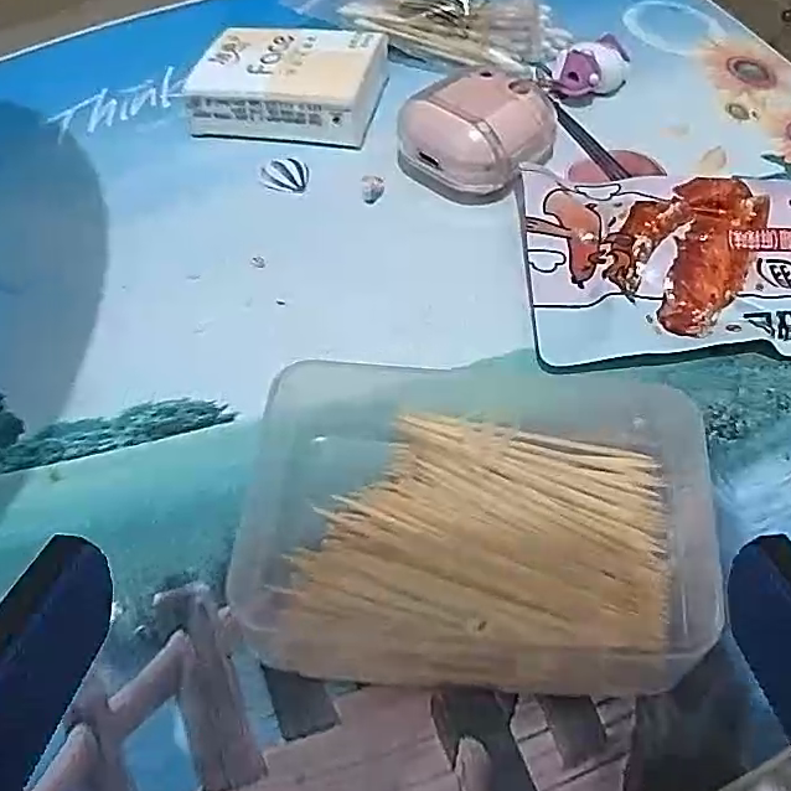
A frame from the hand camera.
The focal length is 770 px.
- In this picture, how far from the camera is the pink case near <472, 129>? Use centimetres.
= 22.1
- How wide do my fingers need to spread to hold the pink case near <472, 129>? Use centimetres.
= 4.5
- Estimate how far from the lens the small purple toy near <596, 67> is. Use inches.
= 10.4
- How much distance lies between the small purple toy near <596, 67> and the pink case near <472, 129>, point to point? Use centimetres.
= 7.5
